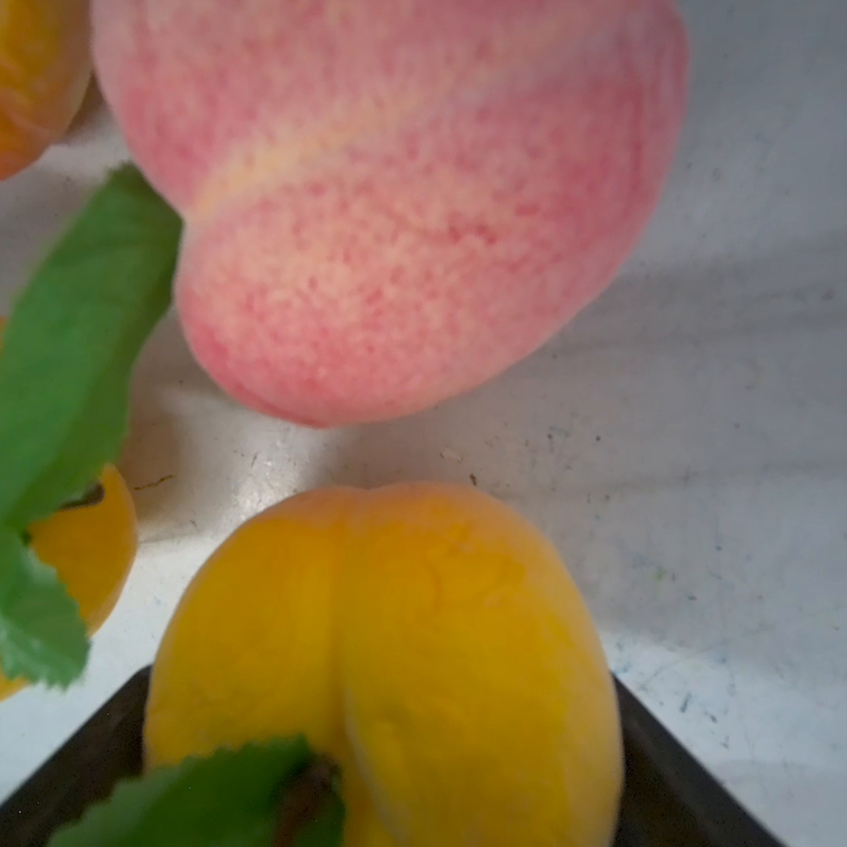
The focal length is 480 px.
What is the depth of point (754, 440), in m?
0.10
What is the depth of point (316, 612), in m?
0.07
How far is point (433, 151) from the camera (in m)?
0.05
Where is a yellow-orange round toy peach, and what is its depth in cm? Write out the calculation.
Location: (380, 622)
Edge pixels: (155, 665), (605, 665)
Size in pixels = 605 − 155 = 450 px
Actual size ≈ 6.6 cm
Depth = focal length × actual size / size in pixels = 480 × 6.6 / 450 = 7.0 cm
